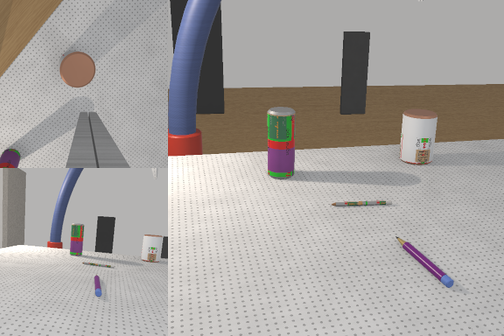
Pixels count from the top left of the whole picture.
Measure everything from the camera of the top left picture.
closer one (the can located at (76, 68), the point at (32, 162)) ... The can located at (76, 68)
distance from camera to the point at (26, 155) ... 473 millimetres
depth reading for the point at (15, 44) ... 1021 millimetres
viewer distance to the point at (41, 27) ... 405 millimetres
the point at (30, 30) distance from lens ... 1019 millimetres
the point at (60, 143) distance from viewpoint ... 484 millimetres
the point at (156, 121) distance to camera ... 523 millimetres
